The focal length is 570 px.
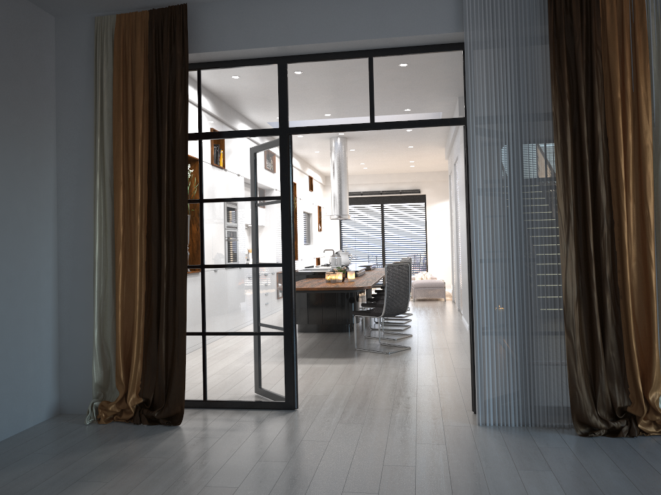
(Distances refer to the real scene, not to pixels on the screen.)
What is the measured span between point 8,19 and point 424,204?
45.3 feet

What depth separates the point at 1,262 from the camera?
382 cm

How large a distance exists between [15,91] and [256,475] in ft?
10.1

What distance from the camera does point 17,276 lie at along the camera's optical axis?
397 centimetres

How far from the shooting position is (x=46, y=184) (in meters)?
4.31

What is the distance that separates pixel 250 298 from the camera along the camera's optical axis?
173 inches

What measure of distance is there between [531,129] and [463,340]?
13.1 feet

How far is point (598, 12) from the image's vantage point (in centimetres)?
377

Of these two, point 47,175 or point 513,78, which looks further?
point 47,175

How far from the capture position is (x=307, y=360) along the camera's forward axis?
621 centimetres

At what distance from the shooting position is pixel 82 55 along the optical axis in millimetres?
4423

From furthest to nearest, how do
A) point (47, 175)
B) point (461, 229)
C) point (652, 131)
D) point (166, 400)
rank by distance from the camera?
point (461, 229), point (47, 175), point (166, 400), point (652, 131)

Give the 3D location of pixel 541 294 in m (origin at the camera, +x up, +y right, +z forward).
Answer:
(-0.41, 1.41, 3.81)

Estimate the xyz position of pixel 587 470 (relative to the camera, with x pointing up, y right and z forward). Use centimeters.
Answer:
(-127, 137, 305)

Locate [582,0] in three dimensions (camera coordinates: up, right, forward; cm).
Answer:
(153, 166, 378)

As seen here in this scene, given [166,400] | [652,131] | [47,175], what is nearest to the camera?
[652,131]

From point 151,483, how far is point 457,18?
350cm

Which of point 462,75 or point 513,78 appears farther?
point 462,75

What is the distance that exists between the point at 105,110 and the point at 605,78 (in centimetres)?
356

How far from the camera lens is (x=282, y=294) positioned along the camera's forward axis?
4.36 meters

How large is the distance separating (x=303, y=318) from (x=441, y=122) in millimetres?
4603

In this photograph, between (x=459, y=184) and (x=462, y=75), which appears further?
(x=459, y=184)

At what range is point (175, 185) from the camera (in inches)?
162
